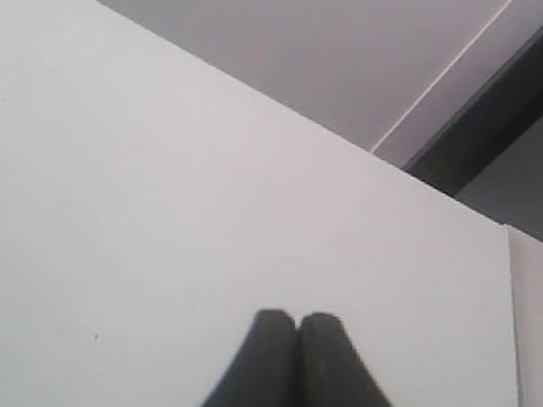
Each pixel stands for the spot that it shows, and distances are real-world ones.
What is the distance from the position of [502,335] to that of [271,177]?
0.189 m

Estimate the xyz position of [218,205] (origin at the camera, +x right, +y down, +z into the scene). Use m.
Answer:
(-0.032, 0.001, 0.452)

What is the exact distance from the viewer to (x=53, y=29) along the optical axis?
475 millimetres

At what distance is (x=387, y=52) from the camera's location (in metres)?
0.971

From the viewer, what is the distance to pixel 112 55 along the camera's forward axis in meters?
0.486

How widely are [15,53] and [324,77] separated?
0.626 meters

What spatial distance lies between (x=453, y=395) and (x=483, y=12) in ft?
1.926

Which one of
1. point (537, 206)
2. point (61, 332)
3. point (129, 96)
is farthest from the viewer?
point (537, 206)

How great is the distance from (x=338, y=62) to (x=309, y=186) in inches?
21.15

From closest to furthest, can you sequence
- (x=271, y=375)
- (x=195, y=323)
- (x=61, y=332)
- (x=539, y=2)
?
(x=271, y=375) < (x=61, y=332) < (x=195, y=323) < (x=539, y=2)

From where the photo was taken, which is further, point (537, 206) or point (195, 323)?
point (537, 206)

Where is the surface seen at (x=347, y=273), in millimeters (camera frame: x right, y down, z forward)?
(48, 44, 468)

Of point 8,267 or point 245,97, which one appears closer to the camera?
point 8,267

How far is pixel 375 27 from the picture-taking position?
94.6 centimetres

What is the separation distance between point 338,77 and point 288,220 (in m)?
0.586

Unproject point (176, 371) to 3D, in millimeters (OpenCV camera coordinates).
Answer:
(-47, 83, 376)

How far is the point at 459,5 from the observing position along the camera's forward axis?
2.946ft

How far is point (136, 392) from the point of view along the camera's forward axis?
360mm

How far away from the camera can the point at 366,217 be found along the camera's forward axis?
1.666ft

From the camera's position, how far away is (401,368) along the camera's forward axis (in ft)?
1.459

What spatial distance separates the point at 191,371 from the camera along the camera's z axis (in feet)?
1.246

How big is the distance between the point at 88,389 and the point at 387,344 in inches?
7.22

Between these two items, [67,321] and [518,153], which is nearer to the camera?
[67,321]
